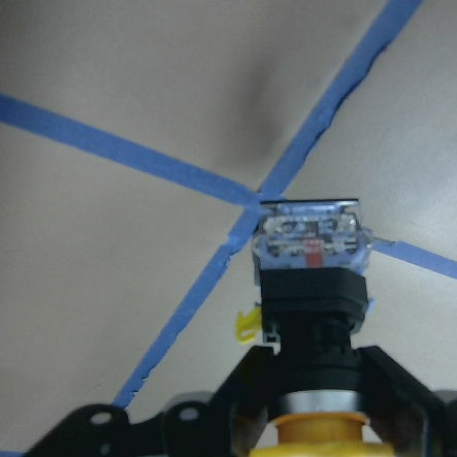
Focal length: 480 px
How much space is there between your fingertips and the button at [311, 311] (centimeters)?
around 3.0 centimeters
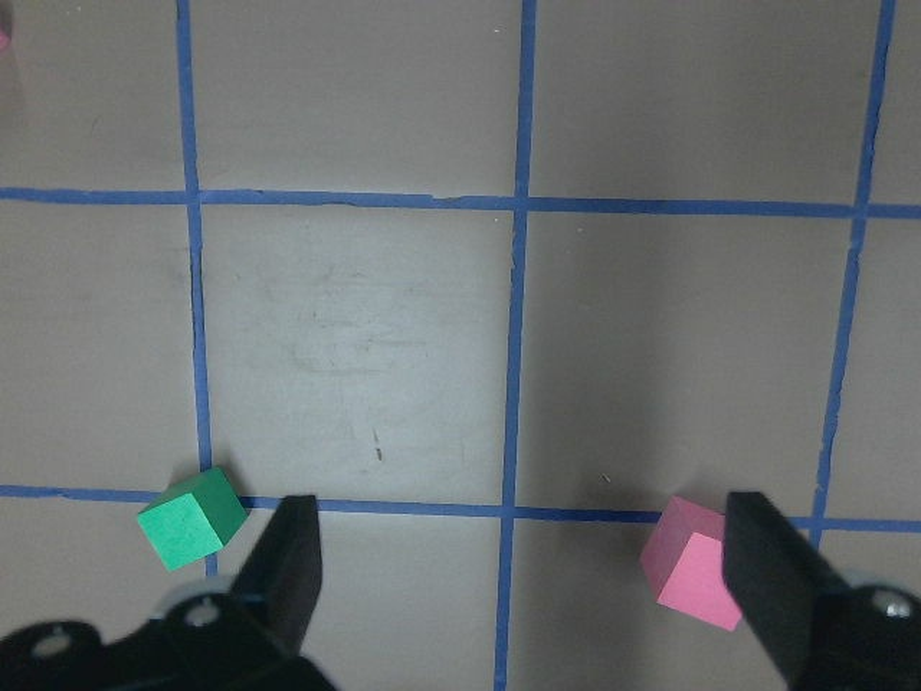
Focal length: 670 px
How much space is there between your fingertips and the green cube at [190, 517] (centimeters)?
around 40.5 centimeters
